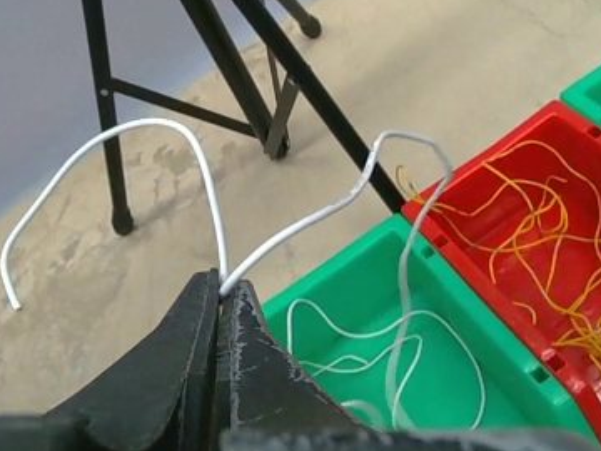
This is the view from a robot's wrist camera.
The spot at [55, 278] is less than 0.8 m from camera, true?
Yes
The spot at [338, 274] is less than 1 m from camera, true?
Yes
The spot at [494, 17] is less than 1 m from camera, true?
Yes
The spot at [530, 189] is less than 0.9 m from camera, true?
Yes
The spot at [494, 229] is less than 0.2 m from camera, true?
No
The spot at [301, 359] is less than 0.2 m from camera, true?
No
